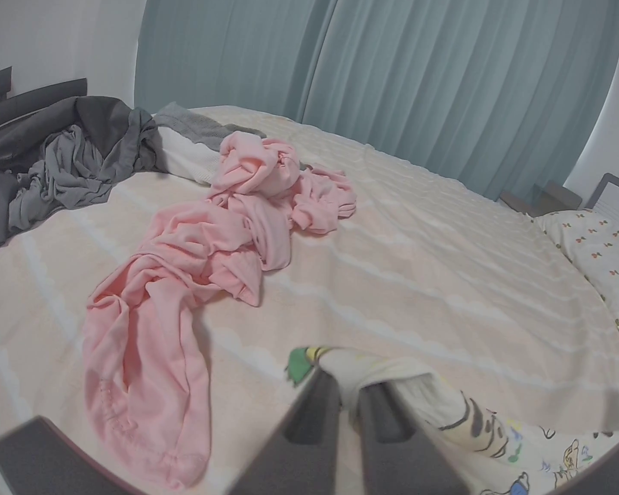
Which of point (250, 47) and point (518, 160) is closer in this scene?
point (518, 160)

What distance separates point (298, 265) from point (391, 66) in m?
1.218

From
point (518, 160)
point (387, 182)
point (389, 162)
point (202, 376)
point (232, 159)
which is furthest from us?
point (518, 160)

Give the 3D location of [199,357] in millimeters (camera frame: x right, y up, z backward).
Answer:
(-72, -70, -130)

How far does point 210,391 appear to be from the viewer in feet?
0.409

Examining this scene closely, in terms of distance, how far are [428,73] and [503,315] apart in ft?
3.980

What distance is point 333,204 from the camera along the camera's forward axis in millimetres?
314

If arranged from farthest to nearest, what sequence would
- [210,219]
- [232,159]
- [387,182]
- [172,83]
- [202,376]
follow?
1. [172,83]
2. [387,182]
3. [232,159]
4. [210,219]
5. [202,376]

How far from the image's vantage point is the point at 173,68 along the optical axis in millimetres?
1276

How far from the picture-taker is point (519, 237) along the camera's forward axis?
19.34 inches

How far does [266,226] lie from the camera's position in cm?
20.5

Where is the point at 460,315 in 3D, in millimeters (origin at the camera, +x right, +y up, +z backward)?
(165, -78, -207)

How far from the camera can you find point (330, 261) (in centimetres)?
24.5

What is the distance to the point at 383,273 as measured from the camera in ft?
0.807

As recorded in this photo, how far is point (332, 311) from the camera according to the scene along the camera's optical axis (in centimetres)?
19.1

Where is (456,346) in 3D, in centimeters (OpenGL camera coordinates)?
(13.8, -9.8, -17.4)

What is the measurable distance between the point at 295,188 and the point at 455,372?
270 millimetres

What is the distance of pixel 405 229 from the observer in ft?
1.130

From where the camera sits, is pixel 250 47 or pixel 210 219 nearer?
pixel 210 219

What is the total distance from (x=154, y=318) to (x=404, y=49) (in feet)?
4.480

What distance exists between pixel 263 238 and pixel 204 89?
1.716 m

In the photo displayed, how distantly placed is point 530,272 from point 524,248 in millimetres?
146

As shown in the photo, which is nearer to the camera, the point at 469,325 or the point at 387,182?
the point at 469,325
